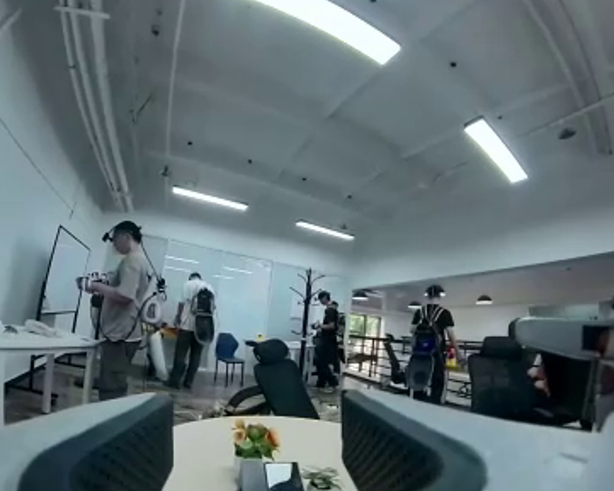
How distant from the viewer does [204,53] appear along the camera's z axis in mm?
2318

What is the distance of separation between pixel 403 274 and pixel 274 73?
4.219m

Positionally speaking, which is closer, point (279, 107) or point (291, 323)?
point (279, 107)

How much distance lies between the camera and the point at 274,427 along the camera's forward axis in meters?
0.780

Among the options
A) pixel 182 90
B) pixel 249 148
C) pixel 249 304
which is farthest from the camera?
pixel 249 304

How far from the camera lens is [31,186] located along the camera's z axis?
1.538m

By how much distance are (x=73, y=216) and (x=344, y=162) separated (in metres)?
4.135

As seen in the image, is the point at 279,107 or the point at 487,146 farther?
the point at 279,107

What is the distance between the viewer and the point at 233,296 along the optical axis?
4763 millimetres

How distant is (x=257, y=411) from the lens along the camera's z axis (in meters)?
1.267

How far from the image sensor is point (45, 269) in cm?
197.7

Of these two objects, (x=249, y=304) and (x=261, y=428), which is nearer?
(x=261, y=428)

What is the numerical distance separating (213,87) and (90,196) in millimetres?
2431

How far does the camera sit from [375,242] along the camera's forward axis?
234.16 inches

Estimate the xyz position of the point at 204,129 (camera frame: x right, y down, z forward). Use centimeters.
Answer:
(-146.2, -176.2, 350.1)

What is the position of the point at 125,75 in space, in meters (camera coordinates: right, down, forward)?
(-2.013, -2.071, 2.281)

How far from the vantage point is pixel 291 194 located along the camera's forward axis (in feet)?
16.027

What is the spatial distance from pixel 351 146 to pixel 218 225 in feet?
9.358

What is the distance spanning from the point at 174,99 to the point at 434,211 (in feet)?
15.811

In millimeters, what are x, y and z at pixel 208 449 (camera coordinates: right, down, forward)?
(-248, 548, 528)

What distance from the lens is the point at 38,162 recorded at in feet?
5.180

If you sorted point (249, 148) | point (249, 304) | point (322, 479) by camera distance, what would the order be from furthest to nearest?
1. point (249, 304)
2. point (249, 148)
3. point (322, 479)

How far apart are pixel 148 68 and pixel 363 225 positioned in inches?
199.26
